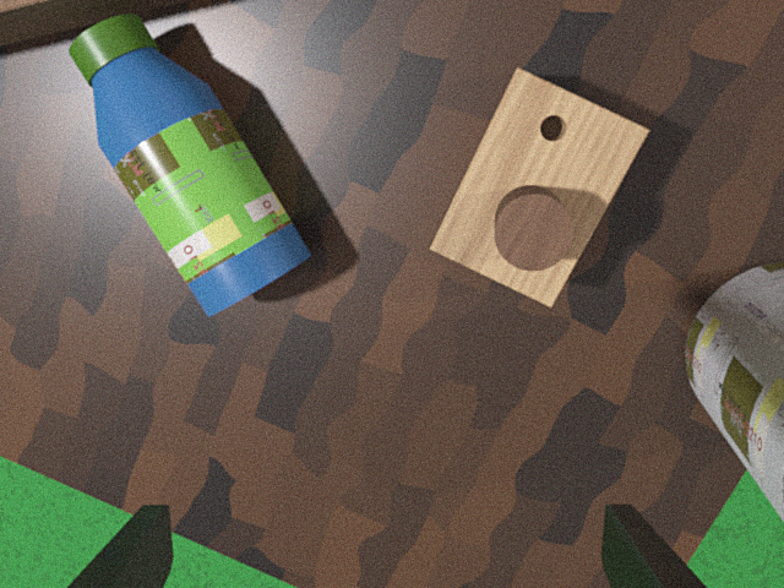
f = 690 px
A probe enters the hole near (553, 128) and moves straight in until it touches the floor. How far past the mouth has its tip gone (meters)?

0.016 meters

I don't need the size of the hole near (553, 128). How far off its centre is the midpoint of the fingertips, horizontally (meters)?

0.061 meters

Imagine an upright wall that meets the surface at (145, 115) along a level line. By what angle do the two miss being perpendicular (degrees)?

17 degrees

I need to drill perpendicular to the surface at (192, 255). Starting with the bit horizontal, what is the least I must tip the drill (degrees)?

74 degrees

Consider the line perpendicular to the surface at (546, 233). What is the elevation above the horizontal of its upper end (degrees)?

90 degrees

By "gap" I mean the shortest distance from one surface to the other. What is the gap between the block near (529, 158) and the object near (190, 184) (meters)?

0.050 meters

